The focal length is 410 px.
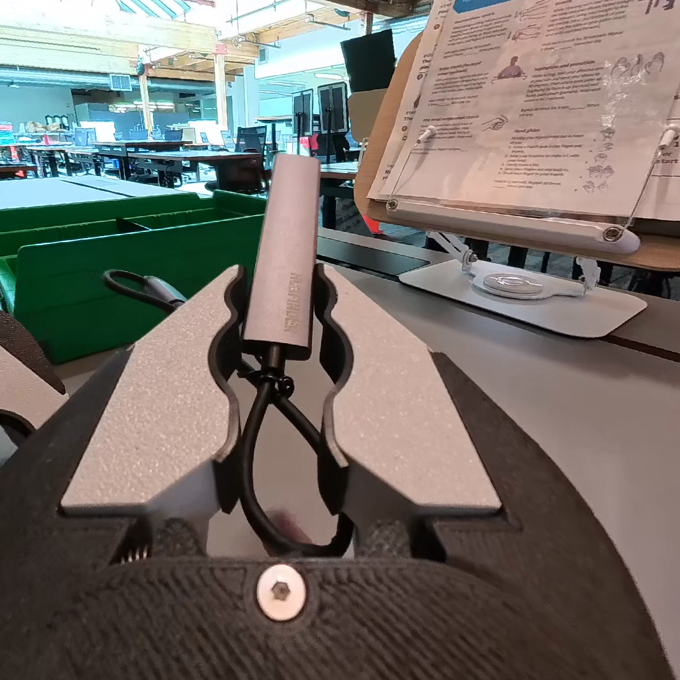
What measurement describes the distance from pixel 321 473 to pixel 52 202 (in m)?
1.195

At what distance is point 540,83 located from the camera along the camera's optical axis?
391 millimetres

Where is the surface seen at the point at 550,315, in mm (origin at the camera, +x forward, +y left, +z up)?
(452, -205, 30)

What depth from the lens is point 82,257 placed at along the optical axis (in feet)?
0.930

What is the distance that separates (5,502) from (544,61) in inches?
19.57

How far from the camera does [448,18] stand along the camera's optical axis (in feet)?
1.473

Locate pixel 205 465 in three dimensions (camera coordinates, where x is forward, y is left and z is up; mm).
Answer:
(68, 23, -20)

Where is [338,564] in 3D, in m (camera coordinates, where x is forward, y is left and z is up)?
(0.056, 0.001, -0.028)

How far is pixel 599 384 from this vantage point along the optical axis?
34.3cm

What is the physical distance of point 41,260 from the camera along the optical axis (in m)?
0.265

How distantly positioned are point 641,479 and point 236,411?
0.852 feet

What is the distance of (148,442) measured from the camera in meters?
0.070

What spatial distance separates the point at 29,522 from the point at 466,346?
1.199ft

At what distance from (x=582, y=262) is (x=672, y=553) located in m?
0.284

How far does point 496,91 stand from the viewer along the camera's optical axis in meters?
0.411

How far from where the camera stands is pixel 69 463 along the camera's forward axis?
6.5 cm

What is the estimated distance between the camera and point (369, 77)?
187.3 centimetres

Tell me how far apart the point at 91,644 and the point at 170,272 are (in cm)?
33.8
